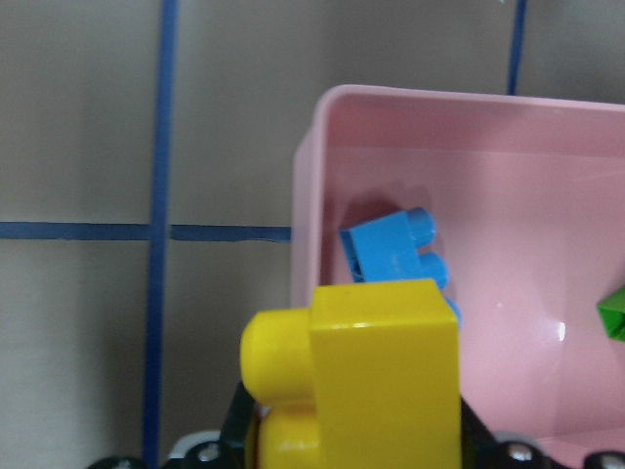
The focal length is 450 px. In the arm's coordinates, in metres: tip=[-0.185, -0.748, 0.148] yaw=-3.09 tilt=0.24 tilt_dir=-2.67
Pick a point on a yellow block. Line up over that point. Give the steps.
Yellow block: pixel (381, 382)
Where the gripper would land: (350, 398)
Offset right in the image ≈ -0.003 m
Offset up in the image ≈ 0.019 m
Image right, in the arm's axes = (cos(yaw), sin(yaw)) = (cos(-3.09), sin(-3.09)) = (-0.999, -0.052)
Image up, in the arm's axes = (-sin(yaw), cos(yaw)) = (0.052, -0.999)
Move = offset right * image right + offset up * image up = -0.003 * (-0.999, -0.052) + 0.019 * (0.052, -0.999) = (0.004, -0.019) m
Goal = tip + move = (-0.185, -0.748) + (0.004, -0.019) = (-0.181, -0.767) m
Distance to move = sqrt(0.004^2 + (-0.019)^2) = 0.019 m
Lined up already (within 0.02 m)? 0.019 < 0.02, so yes
